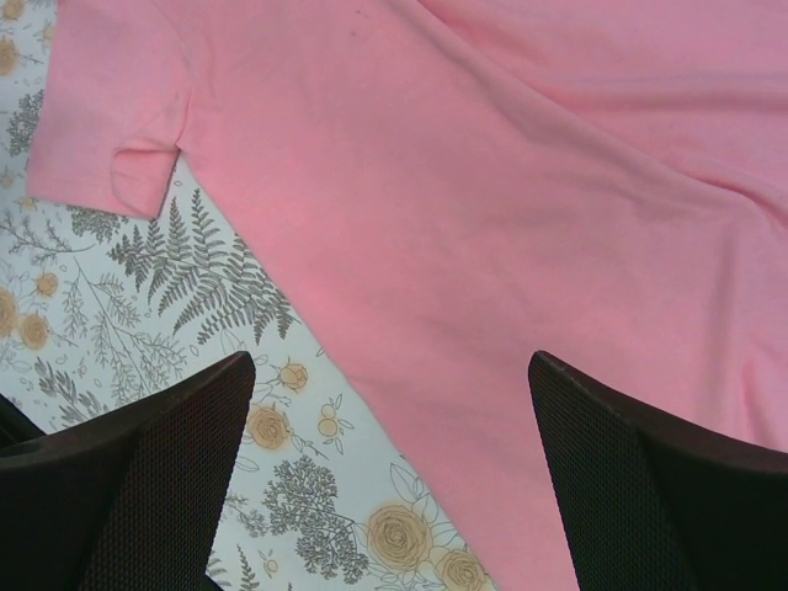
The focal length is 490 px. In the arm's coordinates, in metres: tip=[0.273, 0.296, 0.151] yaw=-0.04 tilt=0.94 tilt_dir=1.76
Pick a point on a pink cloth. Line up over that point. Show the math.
Pink cloth: at (472, 184)
Going straight down, the gripper lands at: (462, 343)
Gap right in the image ≈ 0.006 m
Gap up in the image ≈ 0.090 m
Image right, in the arm's axes = (cos(yaw), sin(yaw)) = (cos(-0.04), sin(-0.04)) = (0.999, -0.040)
Image up, in the arm's axes = (-sin(yaw), cos(yaw)) = (0.040, 0.999)
Move = gap right × image right + gap up × image up = 0.006 × (0.999, -0.040) + 0.090 × (0.040, 0.999) = (0.010, 0.090) m
Target = tip + move = (0.273, 0.296) + (0.010, 0.090) = (0.283, 0.386) m
Distance to move = √(0.010² + 0.090²) = 0.091 m
Lined up to begin with (within 0.02 m)? 0.091 ≥ 0.02, so no
